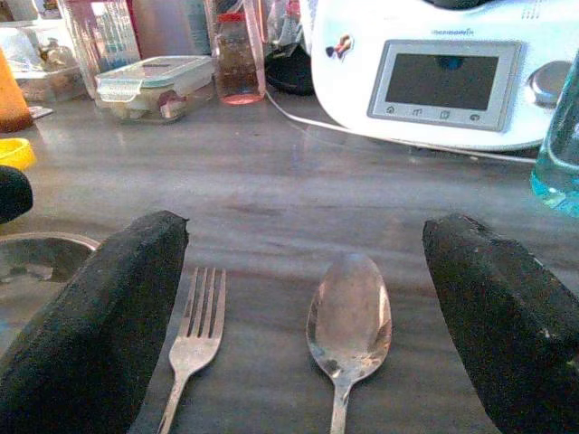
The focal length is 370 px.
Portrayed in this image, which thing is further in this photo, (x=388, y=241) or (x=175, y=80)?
(x=175, y=80)

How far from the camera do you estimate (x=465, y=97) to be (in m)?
0.324

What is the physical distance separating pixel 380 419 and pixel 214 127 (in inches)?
15.59

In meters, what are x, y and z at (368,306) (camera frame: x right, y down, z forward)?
(0.043, 0.051, 0.198)

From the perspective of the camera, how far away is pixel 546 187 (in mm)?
263

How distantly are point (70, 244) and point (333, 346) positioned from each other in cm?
16.5

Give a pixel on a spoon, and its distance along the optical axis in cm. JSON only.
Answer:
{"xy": [348, 316], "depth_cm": 19.3}

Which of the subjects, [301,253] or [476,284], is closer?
[476,284]

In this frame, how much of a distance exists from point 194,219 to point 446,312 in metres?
0.228

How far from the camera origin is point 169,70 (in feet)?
1.577

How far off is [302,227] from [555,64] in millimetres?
249

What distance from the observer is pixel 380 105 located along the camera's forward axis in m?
0.354

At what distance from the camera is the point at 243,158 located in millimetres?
379

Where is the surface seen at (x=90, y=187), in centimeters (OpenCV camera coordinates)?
(-18.9, -2.3, 34.7)

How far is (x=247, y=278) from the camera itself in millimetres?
226

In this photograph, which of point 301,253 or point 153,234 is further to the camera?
point 301,253

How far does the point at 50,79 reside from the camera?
0.590 meters

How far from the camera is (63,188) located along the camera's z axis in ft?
1.143
